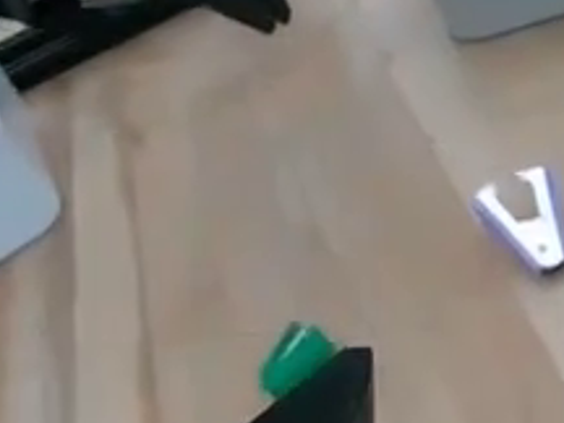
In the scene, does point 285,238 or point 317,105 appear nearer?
point 285,238

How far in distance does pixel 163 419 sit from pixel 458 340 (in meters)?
0.15

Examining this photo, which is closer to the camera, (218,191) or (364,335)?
(364,335)

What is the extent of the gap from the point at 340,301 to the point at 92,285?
17.5 centimetres

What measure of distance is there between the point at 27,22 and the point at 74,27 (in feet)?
1.05

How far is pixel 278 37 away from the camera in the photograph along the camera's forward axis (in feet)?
2.12

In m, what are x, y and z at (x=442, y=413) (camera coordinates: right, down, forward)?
(0.070, 0.088, 0.361)

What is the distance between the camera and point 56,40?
752 millimetres

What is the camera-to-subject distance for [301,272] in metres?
0.46

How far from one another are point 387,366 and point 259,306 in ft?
0.30

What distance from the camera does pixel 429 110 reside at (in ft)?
1.67

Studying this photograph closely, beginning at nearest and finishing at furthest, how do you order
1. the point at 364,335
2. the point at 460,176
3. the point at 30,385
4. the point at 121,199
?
the point at 364,335, the point at 460,176, the point at 30,385, the point at 121,199

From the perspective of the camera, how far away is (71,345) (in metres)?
0.50

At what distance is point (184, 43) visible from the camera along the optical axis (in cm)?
70.4

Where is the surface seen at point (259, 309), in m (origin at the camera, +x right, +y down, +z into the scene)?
(-0.010, 0.053, 0.456)

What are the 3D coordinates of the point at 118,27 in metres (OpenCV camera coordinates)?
(-0.134, -0.154, 0.739)

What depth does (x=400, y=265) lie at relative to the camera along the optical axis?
433mm

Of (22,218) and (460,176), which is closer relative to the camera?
(460,176)

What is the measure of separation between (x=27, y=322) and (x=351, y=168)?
0.22m

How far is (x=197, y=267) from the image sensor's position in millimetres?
502

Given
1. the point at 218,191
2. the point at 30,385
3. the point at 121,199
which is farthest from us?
the point at 121,199

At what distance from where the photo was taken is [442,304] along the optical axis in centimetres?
40.4

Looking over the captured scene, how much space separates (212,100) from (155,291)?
0.580ft
